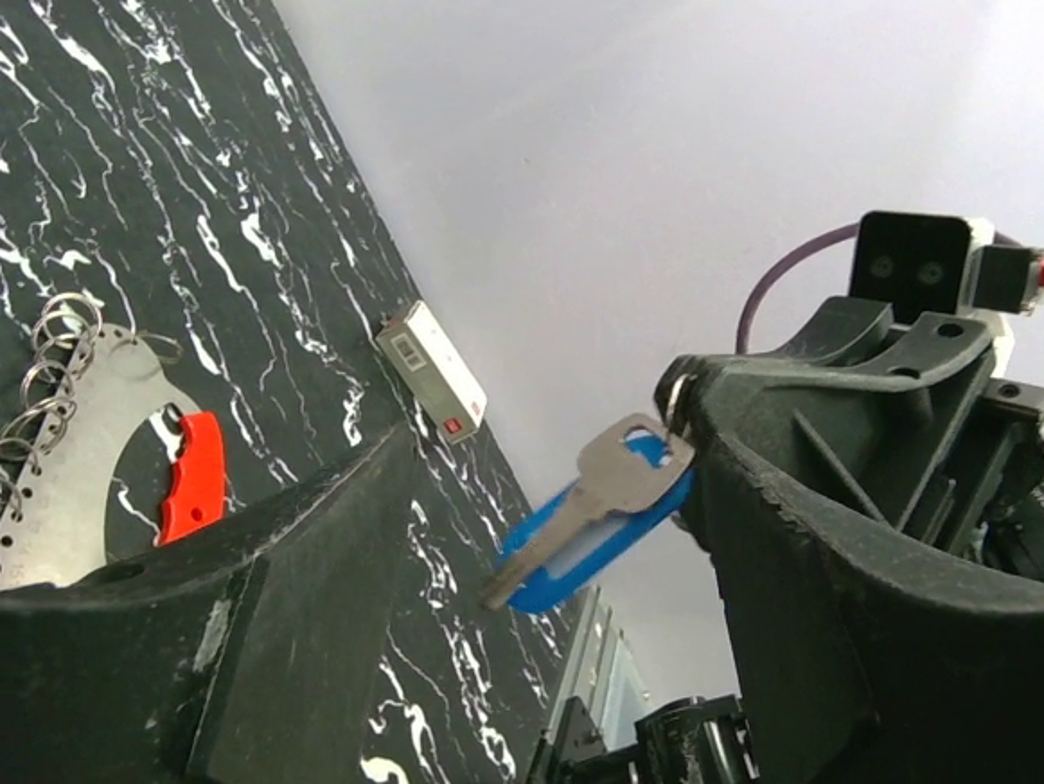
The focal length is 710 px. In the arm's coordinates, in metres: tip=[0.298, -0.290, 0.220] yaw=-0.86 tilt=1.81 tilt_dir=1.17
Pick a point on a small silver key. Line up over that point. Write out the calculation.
Small silver key: pixel (617, 477)
Where the gripper would land: (553, 446)
Gap right in the image ~ 0.010 m
Gap up in the image ~ -0.005 m
Image right, in the arm's axes = (cos(yaw), sin(yaw)) = (cos(-0.86), sin(-0.86)) = (0.652, -0.758)
Image up, in the arm's axes = (-sin(yaw), cos(yaw)) = (0.758, 0.652)
Move = gap right * image right + gap up * image up = 0.010 * (0.652, -0.758) + (-0.005) * (0.758, 0.652) = (0.003, -0.011) m
Goal = tip + move = (0.298, -0.290) + (0.003, -0.011) = (0.301, -0.301) m
Distance to move = sqrt(0.003**2 + (-0.011)**2) = 0.011 m
Lined up before the move (within 0.02 m)? 0.011 < 0.02, so yes
